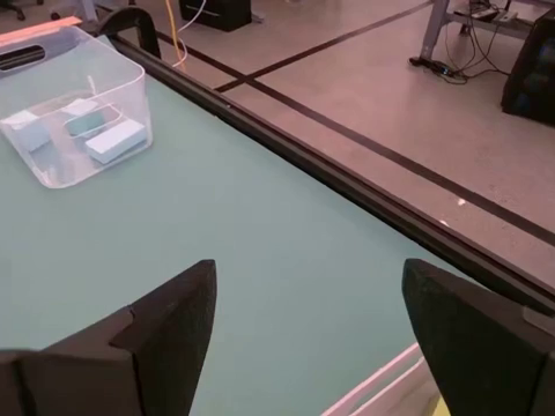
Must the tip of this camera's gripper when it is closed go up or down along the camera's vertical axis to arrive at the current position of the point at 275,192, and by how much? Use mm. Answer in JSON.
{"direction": "up", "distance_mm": 34}

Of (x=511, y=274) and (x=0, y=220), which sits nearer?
(x=511, y=274)

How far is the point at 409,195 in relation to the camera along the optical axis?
1.60m

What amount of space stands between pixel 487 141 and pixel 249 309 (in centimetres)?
197.7

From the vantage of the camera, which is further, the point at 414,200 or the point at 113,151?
the point at 414,200

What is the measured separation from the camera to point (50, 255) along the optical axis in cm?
30.8

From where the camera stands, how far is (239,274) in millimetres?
298

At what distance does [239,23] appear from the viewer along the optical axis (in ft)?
9.59

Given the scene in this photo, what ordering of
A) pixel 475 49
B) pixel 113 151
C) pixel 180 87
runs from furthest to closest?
pixel 475 49, pixel 180 87, pixel 113 151

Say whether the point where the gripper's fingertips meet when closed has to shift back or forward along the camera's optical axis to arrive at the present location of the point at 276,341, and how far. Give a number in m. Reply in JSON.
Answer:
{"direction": "forward", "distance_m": 0.151}

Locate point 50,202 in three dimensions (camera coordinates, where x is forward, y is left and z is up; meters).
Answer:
(0.352, 0.217, 0.005)

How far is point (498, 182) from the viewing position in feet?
5.49

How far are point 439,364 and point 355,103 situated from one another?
2178 mm

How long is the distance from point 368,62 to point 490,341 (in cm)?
266.9

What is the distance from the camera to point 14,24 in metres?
2.80

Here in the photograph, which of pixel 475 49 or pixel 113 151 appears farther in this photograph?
pixel 475 49

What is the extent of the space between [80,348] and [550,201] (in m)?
1.94

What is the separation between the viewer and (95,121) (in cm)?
38.4

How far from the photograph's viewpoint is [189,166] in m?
0.39

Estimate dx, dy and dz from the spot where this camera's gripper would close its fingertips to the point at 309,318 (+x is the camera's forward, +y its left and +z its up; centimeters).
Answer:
(16.3, -1.4, -6.1)

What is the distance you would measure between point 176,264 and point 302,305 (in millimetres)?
108

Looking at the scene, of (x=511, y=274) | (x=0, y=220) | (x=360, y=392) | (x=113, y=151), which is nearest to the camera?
(x=360, y=392)

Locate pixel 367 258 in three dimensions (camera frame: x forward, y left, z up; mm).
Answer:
(310, -74, -42)

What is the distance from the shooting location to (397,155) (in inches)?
70.98

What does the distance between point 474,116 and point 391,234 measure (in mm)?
2055

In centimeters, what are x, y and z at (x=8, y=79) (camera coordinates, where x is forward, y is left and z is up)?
(45.7, 33.4, 16.0)

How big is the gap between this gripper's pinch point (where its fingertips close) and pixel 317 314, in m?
0.18
